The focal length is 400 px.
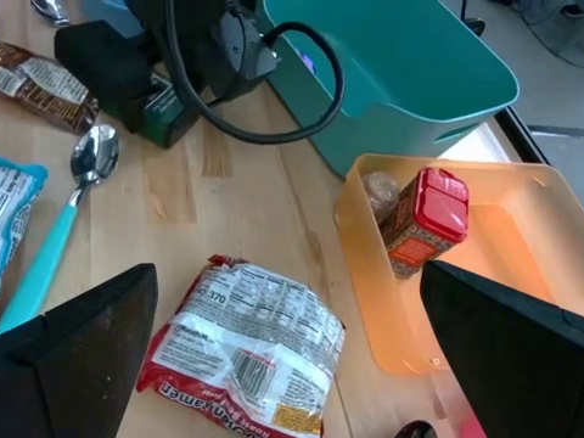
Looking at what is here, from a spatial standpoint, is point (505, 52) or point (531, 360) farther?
point (505, 52)

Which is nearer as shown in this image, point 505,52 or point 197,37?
point 197,37

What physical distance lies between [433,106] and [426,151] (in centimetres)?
13.1

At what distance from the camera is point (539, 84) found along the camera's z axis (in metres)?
2.608

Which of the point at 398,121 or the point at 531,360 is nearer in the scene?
the point at 531,360

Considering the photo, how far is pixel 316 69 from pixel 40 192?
1.163ft

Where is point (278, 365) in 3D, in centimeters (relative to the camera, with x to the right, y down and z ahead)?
(-1.0, 9.5, 26.0)

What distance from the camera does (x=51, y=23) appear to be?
40.7cm

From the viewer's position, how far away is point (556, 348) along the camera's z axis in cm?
6.8

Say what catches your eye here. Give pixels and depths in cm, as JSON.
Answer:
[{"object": "red-and-white snack bag", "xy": [246, 341], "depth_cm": 26.7}, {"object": "red-capped jar", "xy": [422, 219], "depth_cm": 32.1}, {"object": "tin", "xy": [163, 112], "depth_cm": 36.0}]

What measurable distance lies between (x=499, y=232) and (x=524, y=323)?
1.418 ft

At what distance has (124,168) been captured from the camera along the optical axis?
34.7 cm

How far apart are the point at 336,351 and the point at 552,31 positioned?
139.00 inches

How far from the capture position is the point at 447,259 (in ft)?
1.371

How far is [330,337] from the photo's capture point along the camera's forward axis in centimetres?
28.4

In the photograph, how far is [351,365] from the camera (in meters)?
0.325

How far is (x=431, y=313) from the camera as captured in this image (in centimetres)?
10.6

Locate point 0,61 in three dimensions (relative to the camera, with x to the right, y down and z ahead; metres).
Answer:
(-0.258, -0.140, 0.329)
